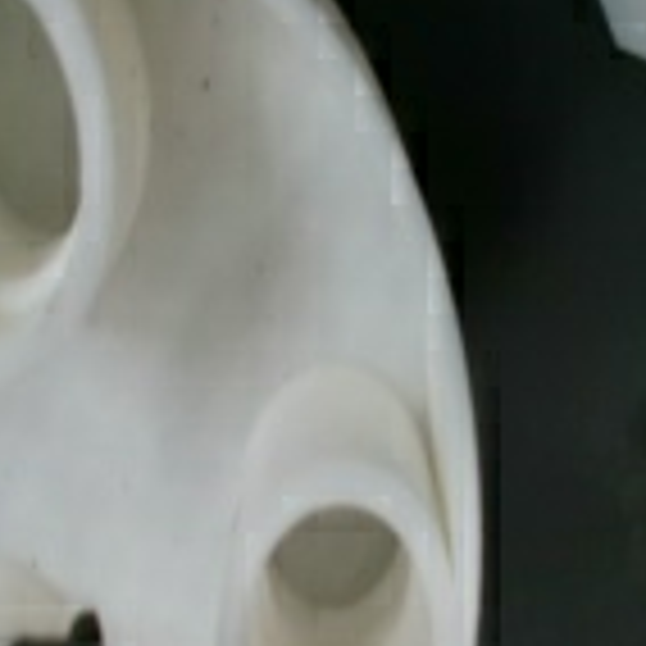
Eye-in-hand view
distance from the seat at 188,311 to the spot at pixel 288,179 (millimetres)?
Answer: 19
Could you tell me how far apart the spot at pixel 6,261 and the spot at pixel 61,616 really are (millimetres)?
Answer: 33
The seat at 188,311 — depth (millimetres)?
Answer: 108
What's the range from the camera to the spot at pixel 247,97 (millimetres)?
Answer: 103
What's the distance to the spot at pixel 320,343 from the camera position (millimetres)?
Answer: 108
